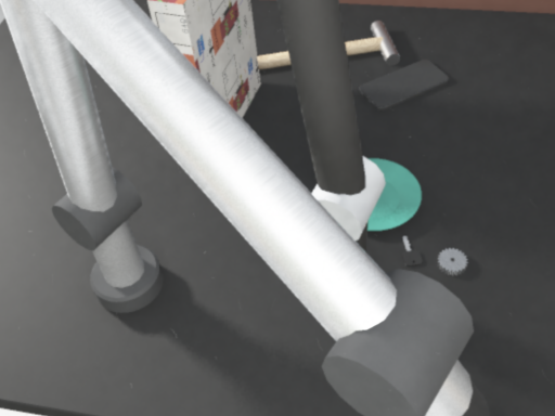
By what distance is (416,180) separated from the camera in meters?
1.019

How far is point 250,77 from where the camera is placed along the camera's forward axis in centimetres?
116.3

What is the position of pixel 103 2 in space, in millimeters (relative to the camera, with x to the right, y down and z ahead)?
(-125, -148, 474)

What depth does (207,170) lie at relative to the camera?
1.507 feet

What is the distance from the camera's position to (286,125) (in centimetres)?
114.4

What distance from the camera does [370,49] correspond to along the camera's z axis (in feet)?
4.078

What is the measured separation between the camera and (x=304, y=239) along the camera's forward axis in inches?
17.53

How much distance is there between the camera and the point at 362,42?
4.064 feet

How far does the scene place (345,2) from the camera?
142.9 cm

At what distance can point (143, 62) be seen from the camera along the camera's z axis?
18.34 inches

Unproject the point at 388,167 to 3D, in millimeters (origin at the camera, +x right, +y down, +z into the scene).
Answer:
(174, -64, 1044)

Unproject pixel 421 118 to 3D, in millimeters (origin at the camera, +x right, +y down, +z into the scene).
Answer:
(245, -152, 1129)
